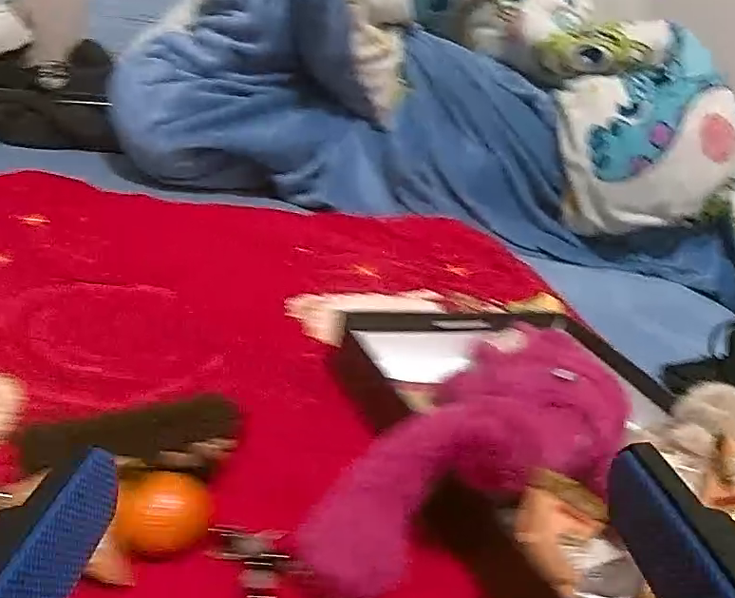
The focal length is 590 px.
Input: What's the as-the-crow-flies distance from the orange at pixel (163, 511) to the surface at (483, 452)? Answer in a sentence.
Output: The estimated distance from the surface at (483, 452) to the orange at pixel (163, 511) is 5 inches.
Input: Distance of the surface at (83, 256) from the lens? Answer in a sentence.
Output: The scene depth at the surface at (83, 256) is 18 inches.
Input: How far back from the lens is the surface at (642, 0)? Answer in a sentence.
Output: The surface at (642, 0) appears at a camera distance of 51 inches.
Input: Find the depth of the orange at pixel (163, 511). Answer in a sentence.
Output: The estimated depth of the orange at pixel (163, 511) from the camera is 8 inches.
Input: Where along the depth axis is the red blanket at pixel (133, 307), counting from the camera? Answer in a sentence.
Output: The red blanket at pixel (133, 307) lies at roughly 16 inches from the camera.
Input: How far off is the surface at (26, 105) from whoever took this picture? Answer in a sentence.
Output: In camera coordinates, the surface at (26, 105) has a depth of 30 inches.
